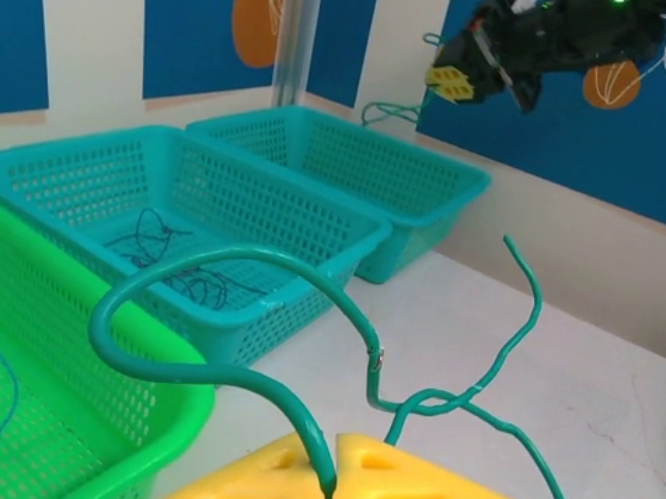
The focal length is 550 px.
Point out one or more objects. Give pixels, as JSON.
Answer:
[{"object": "thin green cable", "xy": [195, 373]}]

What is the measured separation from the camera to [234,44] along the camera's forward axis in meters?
0.789

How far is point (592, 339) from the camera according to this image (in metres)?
0.631

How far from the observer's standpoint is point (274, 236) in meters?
0.627

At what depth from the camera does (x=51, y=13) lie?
0.566 metres

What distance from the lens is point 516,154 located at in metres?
0.733

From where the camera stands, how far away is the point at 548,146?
70.7 cm

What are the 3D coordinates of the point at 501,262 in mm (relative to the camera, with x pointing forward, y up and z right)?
(784, -19, 238)

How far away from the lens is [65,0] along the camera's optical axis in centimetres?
57.3

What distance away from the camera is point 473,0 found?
2.347ft

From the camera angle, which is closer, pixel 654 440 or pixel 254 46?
pixel 654 440

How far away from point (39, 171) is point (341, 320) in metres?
0.347

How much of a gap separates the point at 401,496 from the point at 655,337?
2.427 ft

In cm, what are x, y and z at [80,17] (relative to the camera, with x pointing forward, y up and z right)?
(59.1, 25.1, -27.3)

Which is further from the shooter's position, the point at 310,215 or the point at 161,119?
the point at 161,119

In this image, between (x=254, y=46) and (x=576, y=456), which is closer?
(x=576, y=456)

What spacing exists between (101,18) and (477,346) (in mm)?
547

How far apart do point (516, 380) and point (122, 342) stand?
0.371m
